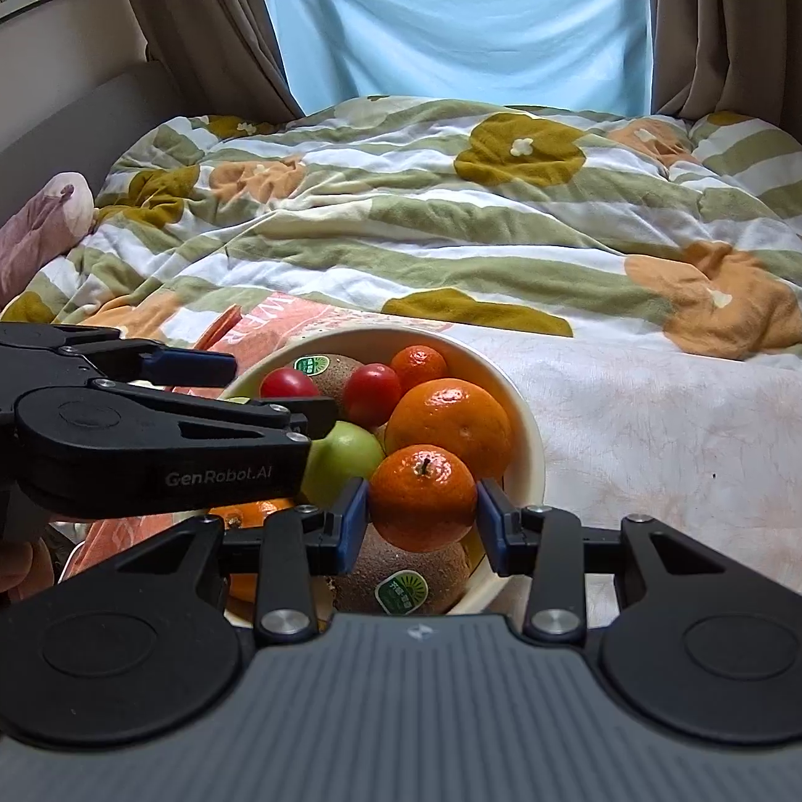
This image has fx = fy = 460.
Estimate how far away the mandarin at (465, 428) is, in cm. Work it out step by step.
True span ≈ 5.8 cm
Endpoints: (395, 407), (512, 442)
Span in the image = sqrt((512 - 395)^2 + (442 - 407)^2) = 122 px
Depth = focal length * true span / span in the image = 460 * 5.8 / 122 = 21.9 cm
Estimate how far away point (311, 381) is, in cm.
24.6
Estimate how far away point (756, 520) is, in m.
0.196
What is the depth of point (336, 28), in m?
1.132
